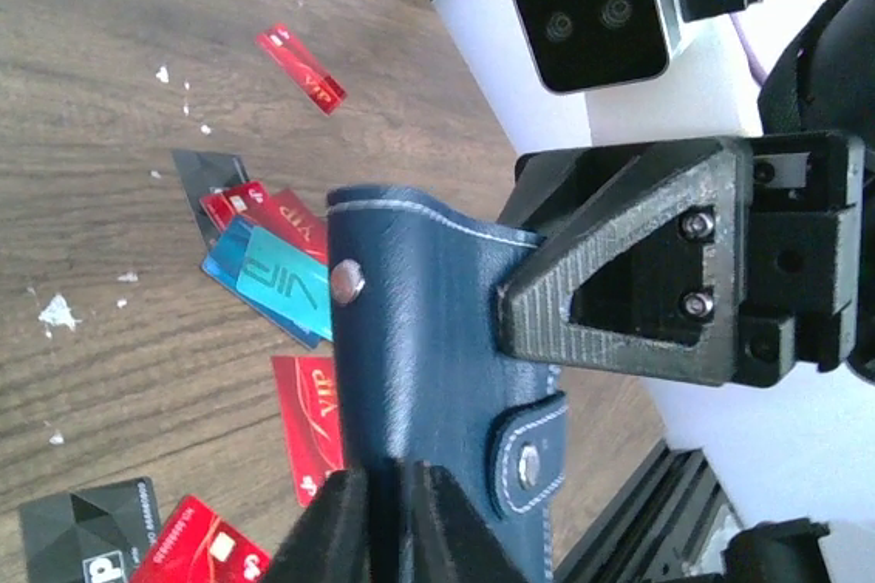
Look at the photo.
[request] When swapping the teal card at (x=282, y=277) and the credit card at (x=87, y=538), which object travels toward the left of the frame: the teal card at (x=282, y=277) or the credit card at (x=87, y=538)?
[reply] the teal card
[request] If the image's left-right axis were kept as is, which side of the credit card at (x=87, y=538) would the teal card at (x=282, y=277) be on: left or right?
[reply] right
[request] Would a depth camera at this viewpoint give the credit card at (x=87, y=538) a lesser depth reading than the teal card at (x=282, y=277)?
[reply] yes
[request] After a top-bottom mirror of this image, would the red VIP card at (x=203, y=566) sit in the left or right half?
[reply] left
[request] Comparing closeness to the camera, which of these claims is a mistake: the teal card at (x=282, y=277) is nearer or the credit card at (x=87, y=538) is nearer?
[reply] the teal card is nearer
